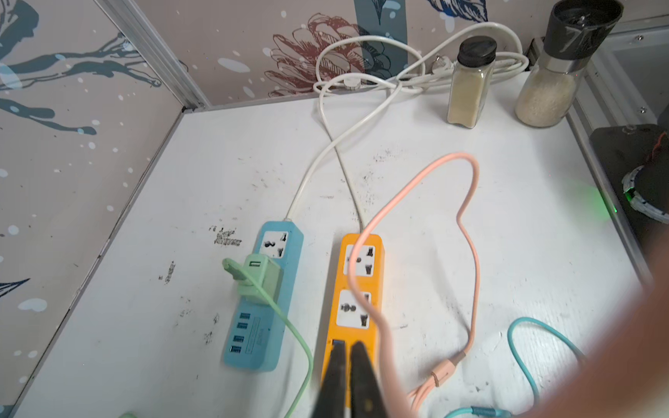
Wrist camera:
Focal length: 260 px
1. Report the depth value at the blue power strip at (257, 339). (in centimeters) Use a full sentence.
Measured from the camera, the blue power strip at (257, 339) is 27.8 cm away.
2. depth from camera for the green charger at (260, 277)
(in centimeters) Use a full sentence.
From the lens, the green charger at (260, 277) is about 26.2 cm away.
3. How much distance separates the camera from the surface at (189, 59)? (in centimeters) Use a full sentence.
The image puts the surface at (189, 59) at a depth of 57.1 cm.
4. Between the surface at (585, 169) and the green charger at (260, 277), what's the distance? (in centimeters) Use a full sentence.
distance from the surface at (585, 169) to the green charger at (260, 277) is roughly 40.2 cm
